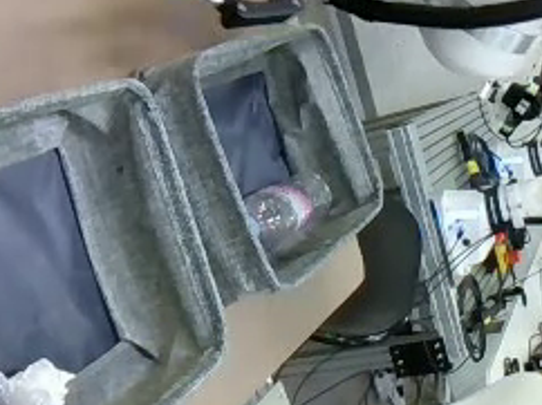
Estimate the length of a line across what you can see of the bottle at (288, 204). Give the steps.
Real size ~ 5.9 cm
Opposite edges: (278, 183), (304, 235)
Size in pixels = sqrt((304 - 278)**2 + (235 - 183)**2) = 58 px
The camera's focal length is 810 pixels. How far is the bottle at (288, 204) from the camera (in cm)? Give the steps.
Distance from the camera = focal length * real size / size in pixels = 810 * 5.9 / 58 = 82.4 cm
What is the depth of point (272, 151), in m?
0.876
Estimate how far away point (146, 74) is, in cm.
66.0
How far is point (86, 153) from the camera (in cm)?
57.3
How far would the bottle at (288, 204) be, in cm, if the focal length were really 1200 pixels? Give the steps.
Distance from the camera = focal length * real size / size in pixels = 1200 * 5.9 / 58 = 122.1 cm
